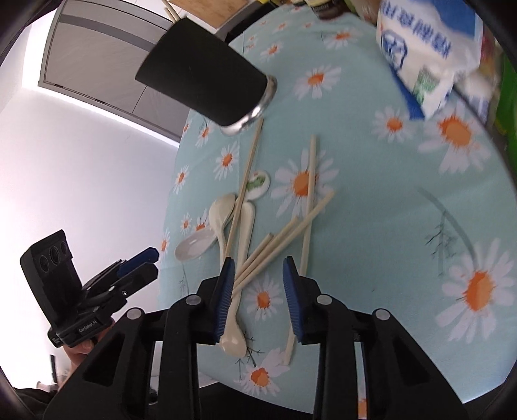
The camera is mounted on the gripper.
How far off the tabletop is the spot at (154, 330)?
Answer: about 10.4 centimeters
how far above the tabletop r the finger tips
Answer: about 3.2 centimeters
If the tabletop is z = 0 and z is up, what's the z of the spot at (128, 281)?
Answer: about 9.5 centimeters
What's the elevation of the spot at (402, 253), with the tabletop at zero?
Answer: about 0.0 centimeters
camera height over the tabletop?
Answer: about 13.1 centimeters
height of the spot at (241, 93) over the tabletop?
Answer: about 3.5 centimeters
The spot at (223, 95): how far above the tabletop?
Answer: about 5.2 centimeters
